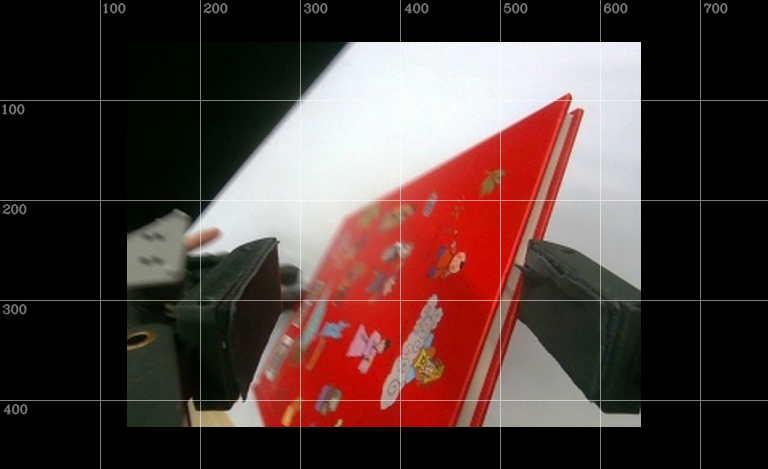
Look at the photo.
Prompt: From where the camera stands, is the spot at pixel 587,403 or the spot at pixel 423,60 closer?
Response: The spot at pixel 587,403

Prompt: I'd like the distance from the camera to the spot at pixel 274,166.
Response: 17.7 in

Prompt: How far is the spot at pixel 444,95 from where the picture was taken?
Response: 15.2 in

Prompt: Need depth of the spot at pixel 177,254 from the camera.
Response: 9.1 in

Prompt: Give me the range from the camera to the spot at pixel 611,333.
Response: 2.7 in

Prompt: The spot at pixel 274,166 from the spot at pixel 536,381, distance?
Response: 14.9 in

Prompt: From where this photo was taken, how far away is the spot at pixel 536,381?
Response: 8.6 in

